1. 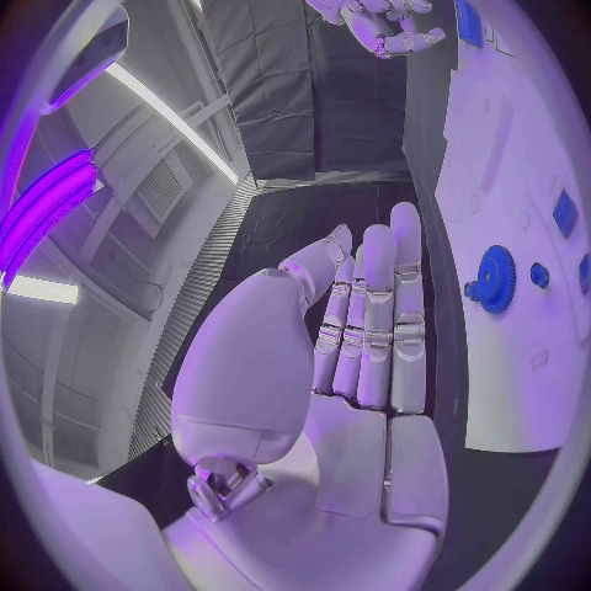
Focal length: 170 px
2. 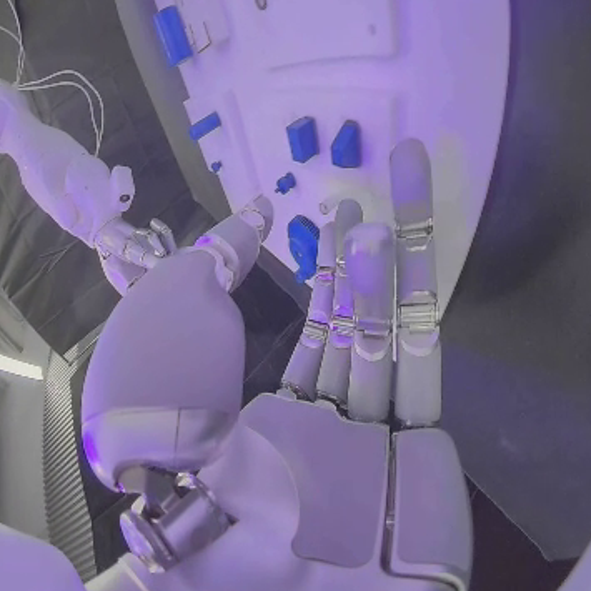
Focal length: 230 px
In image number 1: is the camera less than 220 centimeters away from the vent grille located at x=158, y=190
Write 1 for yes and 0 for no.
1
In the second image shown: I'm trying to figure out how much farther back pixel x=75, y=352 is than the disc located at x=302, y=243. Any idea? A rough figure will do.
77 centimeters
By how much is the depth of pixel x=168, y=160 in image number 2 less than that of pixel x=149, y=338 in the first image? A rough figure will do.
18 centimeters
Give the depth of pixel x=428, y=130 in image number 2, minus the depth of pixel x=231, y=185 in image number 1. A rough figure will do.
-160 centimeters
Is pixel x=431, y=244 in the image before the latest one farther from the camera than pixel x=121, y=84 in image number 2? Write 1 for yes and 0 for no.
0
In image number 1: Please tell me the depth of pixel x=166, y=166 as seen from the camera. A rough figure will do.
132 centimeters
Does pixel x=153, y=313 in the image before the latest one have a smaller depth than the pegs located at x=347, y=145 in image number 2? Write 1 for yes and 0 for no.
0
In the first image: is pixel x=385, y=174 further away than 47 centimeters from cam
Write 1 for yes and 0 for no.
1
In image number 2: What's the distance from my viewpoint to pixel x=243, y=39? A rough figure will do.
13 centimeters
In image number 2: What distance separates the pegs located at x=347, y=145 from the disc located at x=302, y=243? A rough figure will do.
11 centimeters
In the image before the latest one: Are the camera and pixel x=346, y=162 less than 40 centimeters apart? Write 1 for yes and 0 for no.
0
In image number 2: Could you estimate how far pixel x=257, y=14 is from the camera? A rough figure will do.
11 centimeters
